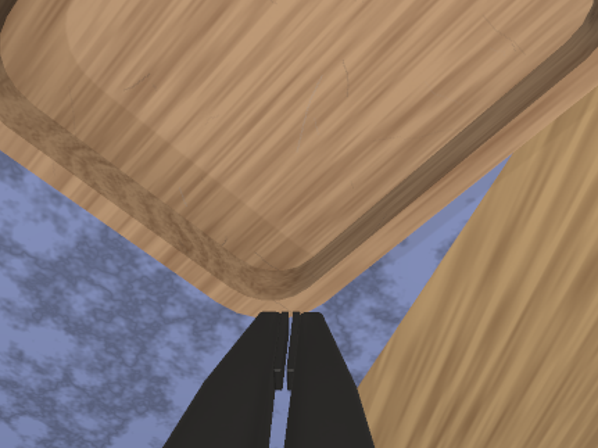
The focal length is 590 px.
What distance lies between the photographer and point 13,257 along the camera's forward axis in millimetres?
204

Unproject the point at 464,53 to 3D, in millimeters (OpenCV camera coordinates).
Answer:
(44, -45, 153)

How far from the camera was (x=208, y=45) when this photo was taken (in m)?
0.16

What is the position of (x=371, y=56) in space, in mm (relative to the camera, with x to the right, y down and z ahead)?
(19, -45, 155)

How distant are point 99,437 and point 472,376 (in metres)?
0.15

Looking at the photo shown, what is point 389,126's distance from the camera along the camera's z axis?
0.542ft

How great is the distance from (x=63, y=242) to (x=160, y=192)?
0.138 ft

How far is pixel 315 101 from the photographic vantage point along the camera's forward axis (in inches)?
6.43

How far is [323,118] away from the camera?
0.544ft

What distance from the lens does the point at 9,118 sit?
160 millimetres

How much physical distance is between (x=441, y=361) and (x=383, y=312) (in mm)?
33

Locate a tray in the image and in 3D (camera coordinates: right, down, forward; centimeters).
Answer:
(286, 60), at (-0.3, -4.4, 15.8)

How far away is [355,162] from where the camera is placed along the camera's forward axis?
0.17 metres

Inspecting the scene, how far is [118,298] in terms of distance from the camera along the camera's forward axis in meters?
0.21
